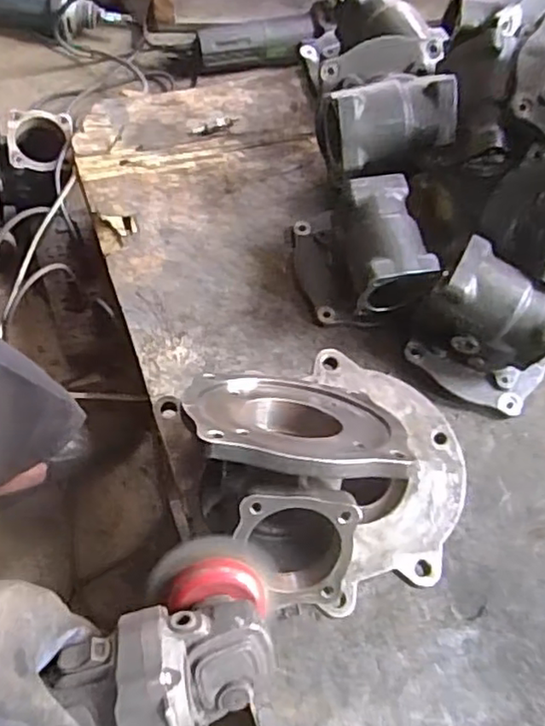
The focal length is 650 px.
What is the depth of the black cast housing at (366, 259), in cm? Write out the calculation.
Endpoints: (294, 276), (418, 226)
Physical span ~ 14.5 cm
Span in pixels = sqrt((418 - 294)**2 + (276 - 226)**2) = 134 px
Depth = focal length * physical span / span in pixels = 650 * 14.5 / 134 = 70.3 cm
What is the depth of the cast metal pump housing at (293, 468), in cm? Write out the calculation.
Endpoints: (158, 418), (446, 418)
Physical span ~ 20.2 cm
Span in pixels = 446 - 158 = 288 px
Depth = focal length * physical span / span in pixels = 650 * 20.2 / 288 = 45.6 cm
